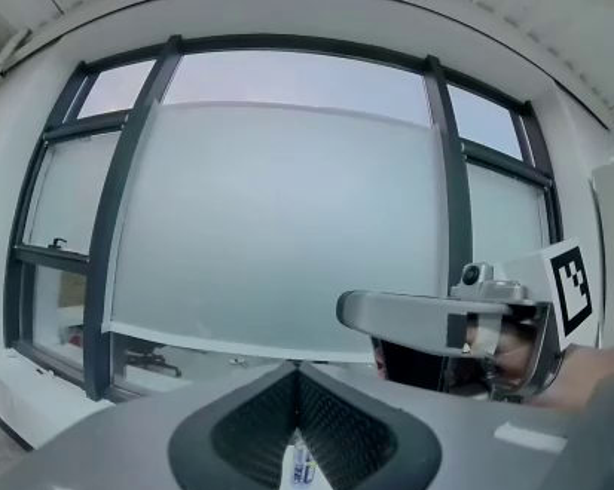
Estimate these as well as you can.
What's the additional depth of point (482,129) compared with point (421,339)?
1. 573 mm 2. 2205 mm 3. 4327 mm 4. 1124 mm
4
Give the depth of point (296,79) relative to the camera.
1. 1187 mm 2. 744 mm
1
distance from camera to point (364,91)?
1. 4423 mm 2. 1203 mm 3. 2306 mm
2
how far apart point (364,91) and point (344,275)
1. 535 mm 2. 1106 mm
2
